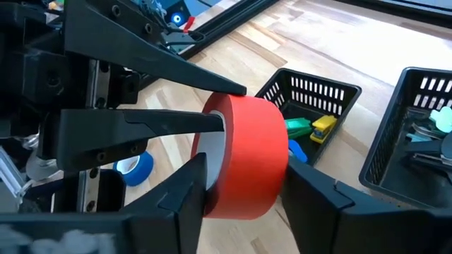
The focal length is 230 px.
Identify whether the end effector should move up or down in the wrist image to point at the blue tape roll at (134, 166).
down
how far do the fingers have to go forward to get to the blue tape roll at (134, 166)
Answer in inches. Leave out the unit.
8.2
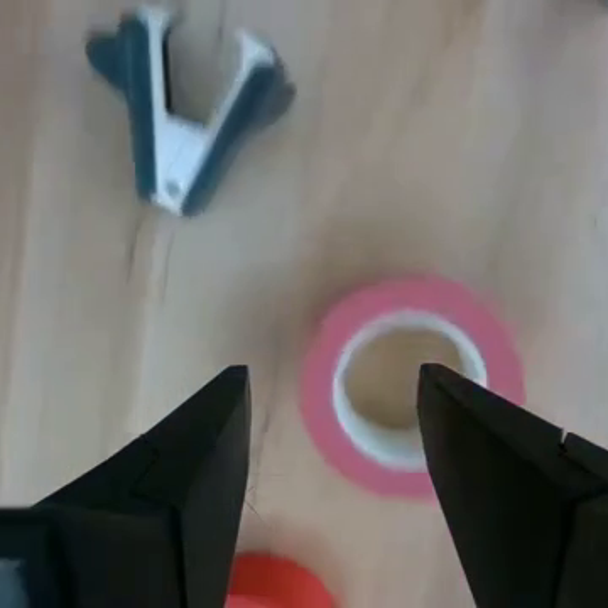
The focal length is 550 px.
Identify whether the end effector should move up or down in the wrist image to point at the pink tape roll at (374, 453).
down
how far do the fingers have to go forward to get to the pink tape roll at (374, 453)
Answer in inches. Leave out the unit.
1.3
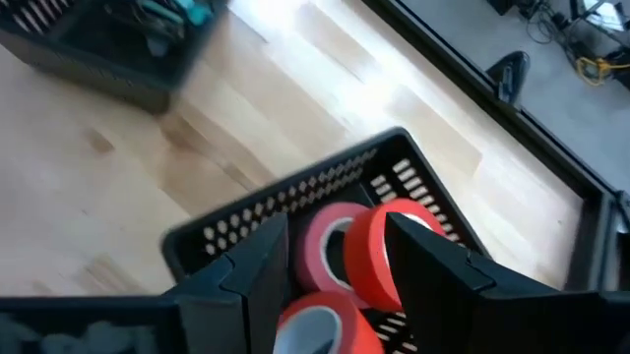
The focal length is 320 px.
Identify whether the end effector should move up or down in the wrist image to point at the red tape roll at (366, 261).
down
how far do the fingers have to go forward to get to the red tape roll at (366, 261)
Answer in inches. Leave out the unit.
1.8
